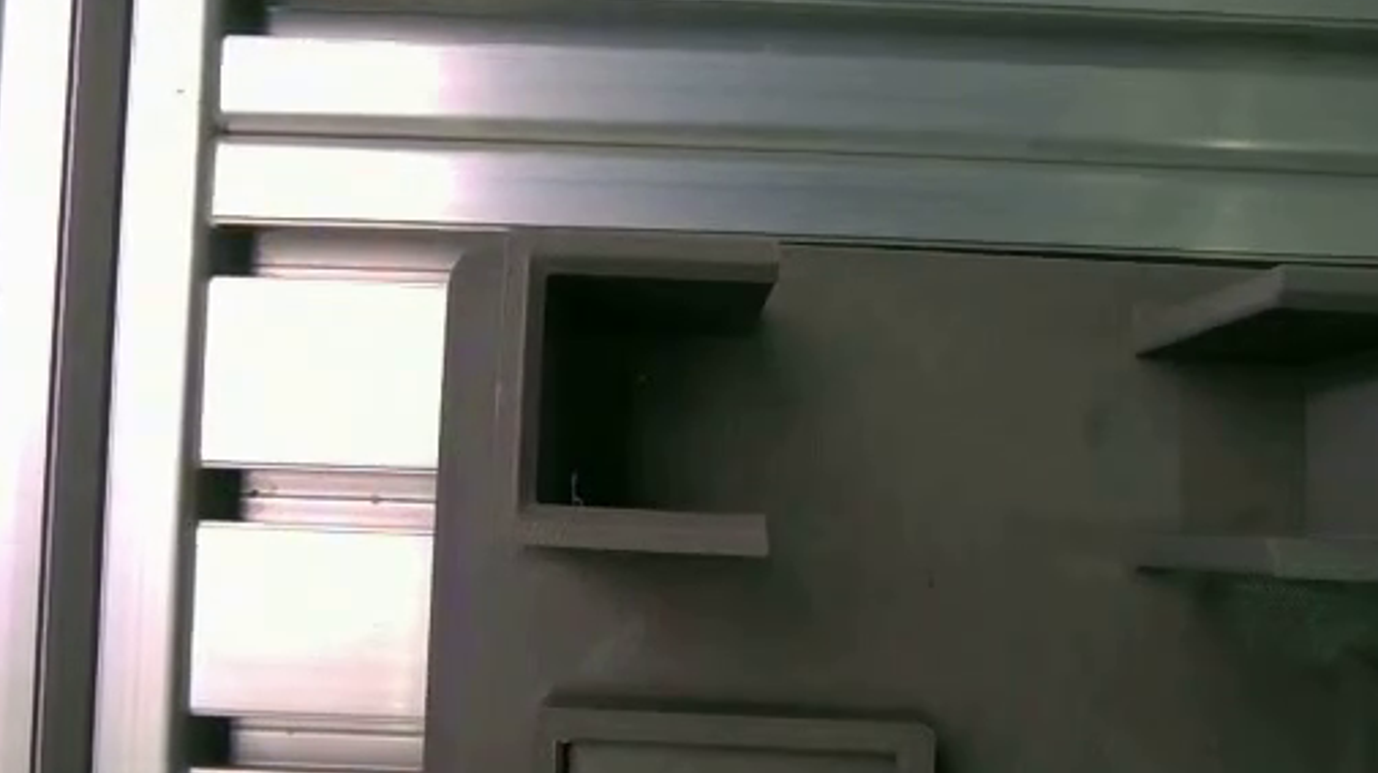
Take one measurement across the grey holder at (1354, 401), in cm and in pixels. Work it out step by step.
True size ~ 3.8 cm
Edges: (1331, 270), (1331, 581)
Apparent size = 581 - 270 = 311 px
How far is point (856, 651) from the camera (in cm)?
16.2
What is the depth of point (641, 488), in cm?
16.3
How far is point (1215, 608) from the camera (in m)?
0.162
